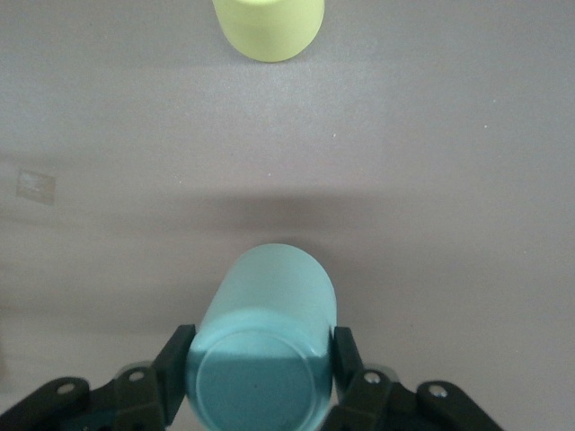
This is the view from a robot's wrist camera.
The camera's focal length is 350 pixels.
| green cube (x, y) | Green cube not visible |
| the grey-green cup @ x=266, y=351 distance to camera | 5 in |
